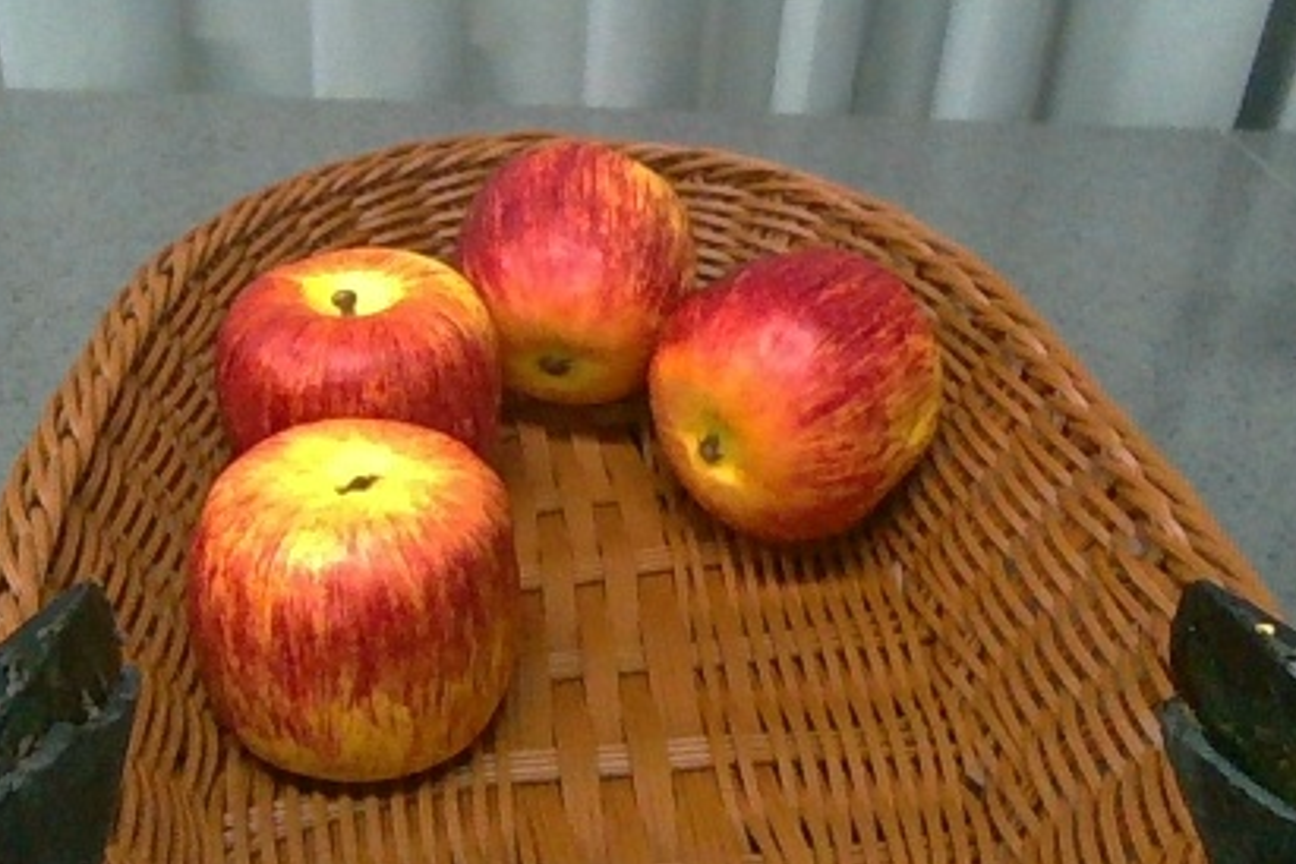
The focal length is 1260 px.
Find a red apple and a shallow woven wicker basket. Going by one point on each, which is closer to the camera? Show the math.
Red apple: pixel (578, 238), depth ≈ 34.2 cm
Shallow woven wicker basket: pixel (815, 808), depth ≈ 25.5 cm
Compare the depths: 25.5 < 34.2
Closer to the camera: shallow woven wicker basket
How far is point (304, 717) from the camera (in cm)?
23.5
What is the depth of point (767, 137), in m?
0.626
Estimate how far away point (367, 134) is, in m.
0.613
